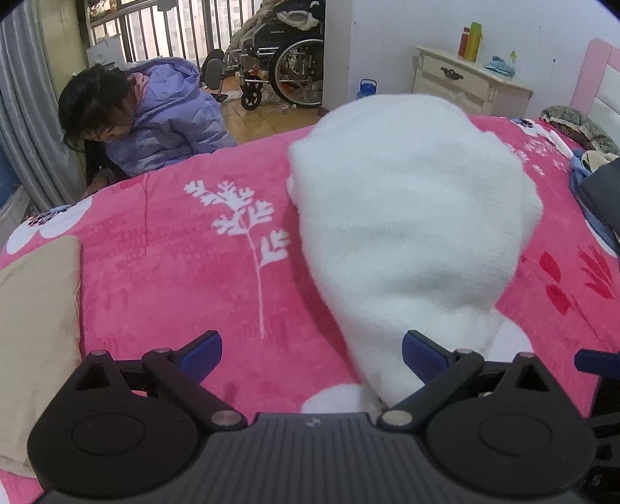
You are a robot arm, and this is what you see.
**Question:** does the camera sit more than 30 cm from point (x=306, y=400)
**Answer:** no

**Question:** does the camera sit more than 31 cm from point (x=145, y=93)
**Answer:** yes

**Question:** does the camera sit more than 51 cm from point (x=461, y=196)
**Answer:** no

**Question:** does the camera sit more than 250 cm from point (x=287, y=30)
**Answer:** no

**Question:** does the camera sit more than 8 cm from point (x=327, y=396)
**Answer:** yes

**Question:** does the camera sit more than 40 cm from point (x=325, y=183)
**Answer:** no

